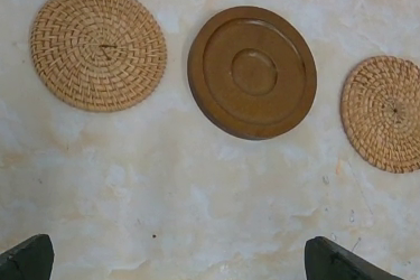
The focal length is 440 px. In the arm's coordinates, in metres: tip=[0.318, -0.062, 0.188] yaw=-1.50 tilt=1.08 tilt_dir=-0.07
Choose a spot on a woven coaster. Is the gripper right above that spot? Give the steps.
Woven coaster: at (97, 48)
Going straight down, the gripper lands at: (122, 262)
Error right in the image ≈ -0.024 m
Error up in the image ≈ 0.155 m
Image right, in the arm's axes = (cos(yaw), sin(yaw)) = (cos(-1.50), sin(-1.50)) = (0.071, -0.997)
Image up, in the arm's axes = (-sin(yaw), cos(yaw)) = (0.997, 0.071)
Move = error right × image right + error up × image up = -0.024 × (0.071, -0.997) + 0.155 × (0.997, 0.071) = (0.153, 0.035) m
Target = tip + move = (0.318, -0.062) + (0.153, 0.035) = (0.471, -0.027) m
Length of the move = √(0.153² + 0.035²) = 0.157 m
Lined up (within 0.02 m)? 0.157 ≥ 0.02, so no
